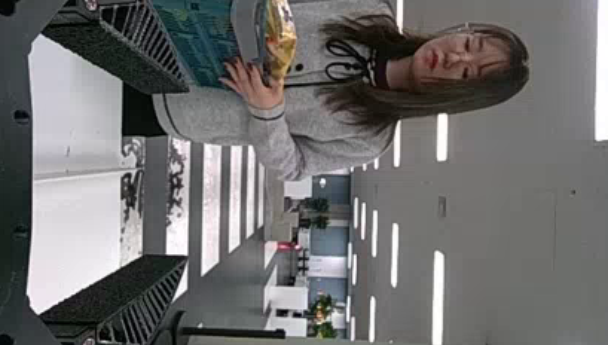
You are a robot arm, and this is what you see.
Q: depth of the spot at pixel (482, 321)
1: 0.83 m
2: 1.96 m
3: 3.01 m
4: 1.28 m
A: 3
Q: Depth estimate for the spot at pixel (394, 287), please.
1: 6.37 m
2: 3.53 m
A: 1
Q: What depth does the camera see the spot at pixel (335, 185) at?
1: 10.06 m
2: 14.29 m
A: 2
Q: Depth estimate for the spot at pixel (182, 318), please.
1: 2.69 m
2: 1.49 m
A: 1
